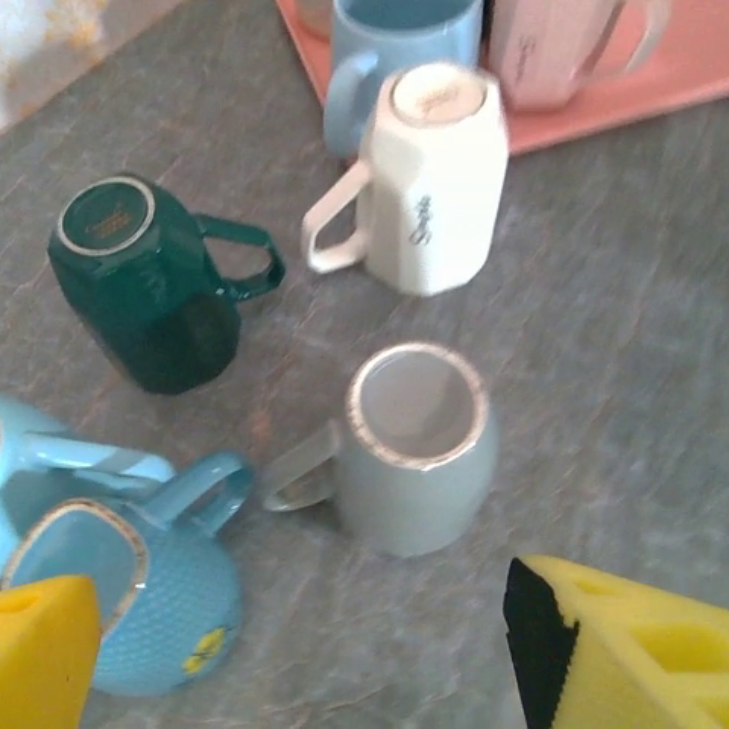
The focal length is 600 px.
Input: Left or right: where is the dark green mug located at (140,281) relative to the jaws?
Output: Left
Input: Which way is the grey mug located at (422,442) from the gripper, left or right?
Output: Right
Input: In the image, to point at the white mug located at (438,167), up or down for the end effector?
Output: Up
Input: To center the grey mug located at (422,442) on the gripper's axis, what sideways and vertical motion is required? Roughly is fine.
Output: 5 cm right, 5 cm down
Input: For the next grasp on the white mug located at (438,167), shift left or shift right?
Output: Right
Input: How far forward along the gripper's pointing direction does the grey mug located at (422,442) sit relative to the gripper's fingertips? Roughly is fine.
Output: Approx. 12 cm
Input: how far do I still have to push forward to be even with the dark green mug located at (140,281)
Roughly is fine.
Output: Approx. 19 cm
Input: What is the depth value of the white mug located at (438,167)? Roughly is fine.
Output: Approx. 29 cm
